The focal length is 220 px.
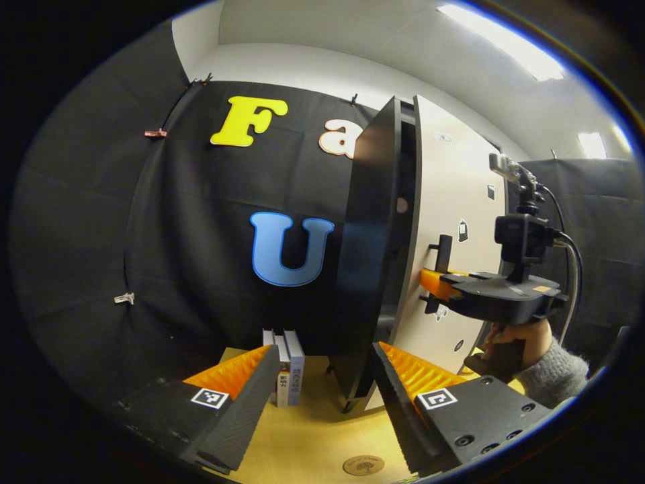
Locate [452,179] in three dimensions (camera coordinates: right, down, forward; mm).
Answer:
(236, -132, 325)

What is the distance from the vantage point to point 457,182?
331 mm

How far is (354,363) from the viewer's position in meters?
0.416

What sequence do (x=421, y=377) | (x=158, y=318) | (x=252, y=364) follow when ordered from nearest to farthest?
(x=421, y=377) < (x=252, y=364) < (x=158, y=318)

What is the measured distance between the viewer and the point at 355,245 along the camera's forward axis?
55.9 cm

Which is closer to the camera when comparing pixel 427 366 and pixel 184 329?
pixel 427 366

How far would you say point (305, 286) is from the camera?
2.661 ft

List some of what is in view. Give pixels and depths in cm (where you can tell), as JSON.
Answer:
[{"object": "dark cabinet", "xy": [370, 269], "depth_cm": 43.3}, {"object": "door handle", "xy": [441, 253], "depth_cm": 27.6}, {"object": "wooden tabletop", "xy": [307, 440]}]

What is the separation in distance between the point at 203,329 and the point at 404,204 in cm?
86.2

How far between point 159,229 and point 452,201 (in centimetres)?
90.2

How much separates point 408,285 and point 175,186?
0.836 m

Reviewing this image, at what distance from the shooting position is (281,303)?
0.788 m

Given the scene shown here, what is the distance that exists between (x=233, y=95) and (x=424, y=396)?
114.8 centimetres

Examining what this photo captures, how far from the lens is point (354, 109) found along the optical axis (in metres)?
0.891

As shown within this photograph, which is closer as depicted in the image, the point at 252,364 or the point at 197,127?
the point at 252,364

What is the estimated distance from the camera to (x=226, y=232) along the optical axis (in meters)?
0.725

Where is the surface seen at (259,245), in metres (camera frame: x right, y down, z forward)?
(-0.229, 0.012, 0.758)

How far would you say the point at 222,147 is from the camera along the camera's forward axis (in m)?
0.705
